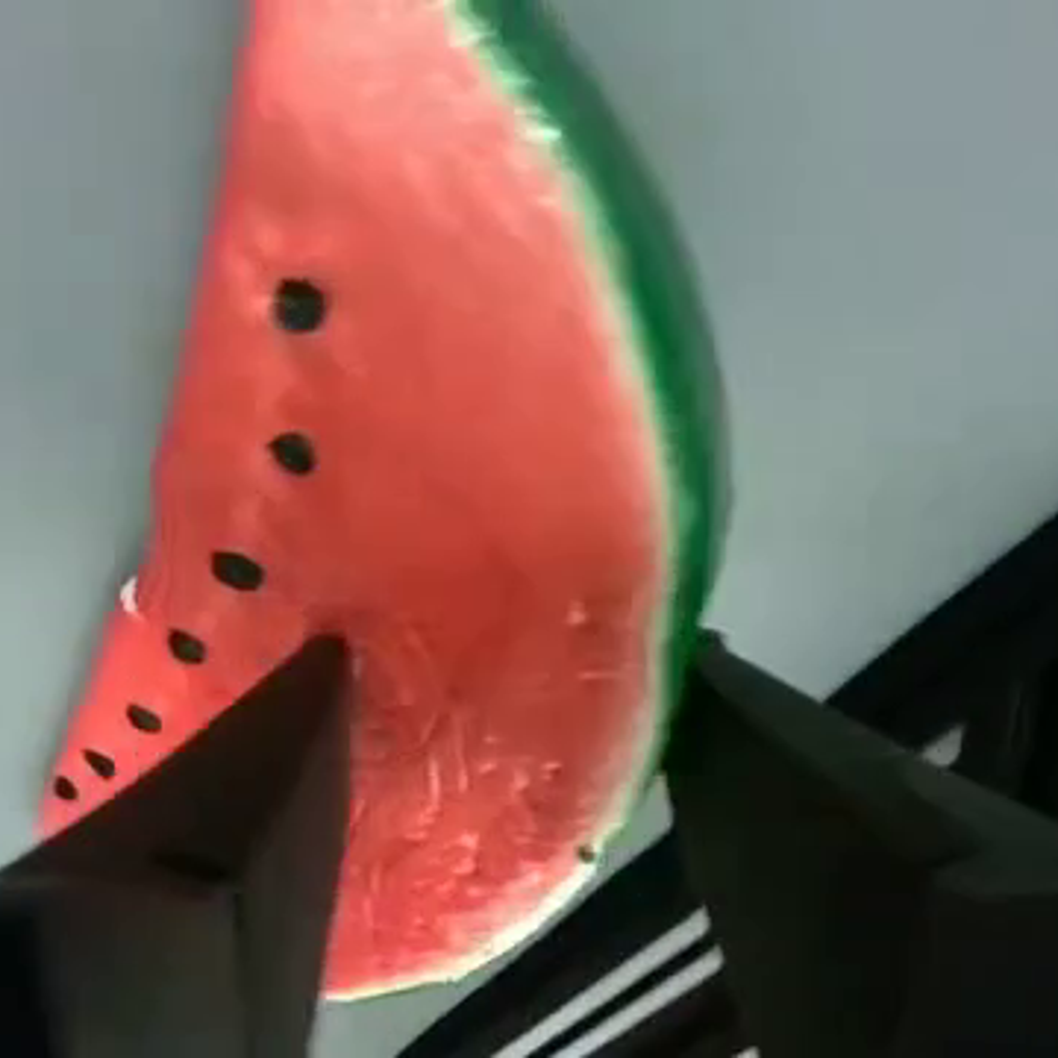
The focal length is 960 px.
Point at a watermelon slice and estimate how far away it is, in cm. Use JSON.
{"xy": [418, 504], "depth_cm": 8.8}
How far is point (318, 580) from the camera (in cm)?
9.6
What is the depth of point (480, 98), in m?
0.071
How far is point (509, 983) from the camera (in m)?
0.209
